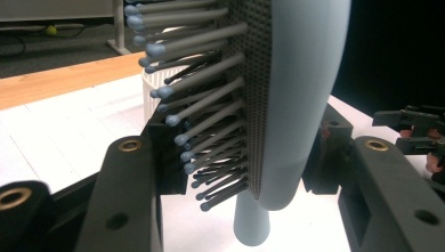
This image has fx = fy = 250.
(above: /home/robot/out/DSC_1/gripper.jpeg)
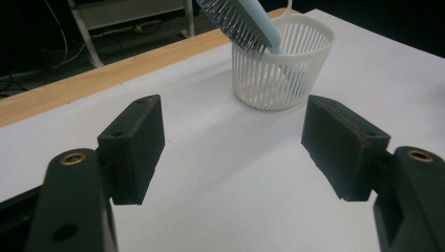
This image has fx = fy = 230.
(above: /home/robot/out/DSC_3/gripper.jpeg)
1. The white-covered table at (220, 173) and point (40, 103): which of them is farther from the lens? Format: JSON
{"answer": "point (40, 103)"}
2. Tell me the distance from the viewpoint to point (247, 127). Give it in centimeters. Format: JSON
{"answer_cm": 30.8}
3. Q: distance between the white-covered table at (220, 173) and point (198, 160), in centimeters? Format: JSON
{"answer_cm": 3.2}
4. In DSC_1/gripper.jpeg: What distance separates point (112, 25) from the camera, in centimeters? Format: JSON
{"answer_cm": 205.9}
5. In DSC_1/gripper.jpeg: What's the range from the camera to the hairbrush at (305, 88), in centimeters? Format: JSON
{"answer_cm": 6.0}
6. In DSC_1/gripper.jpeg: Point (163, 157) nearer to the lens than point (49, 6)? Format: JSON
{"answer": true}
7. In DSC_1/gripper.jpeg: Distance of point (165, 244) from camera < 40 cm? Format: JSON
{"answer": true}
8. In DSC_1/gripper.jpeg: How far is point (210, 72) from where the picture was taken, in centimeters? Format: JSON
{"answer_cm": 6.9}
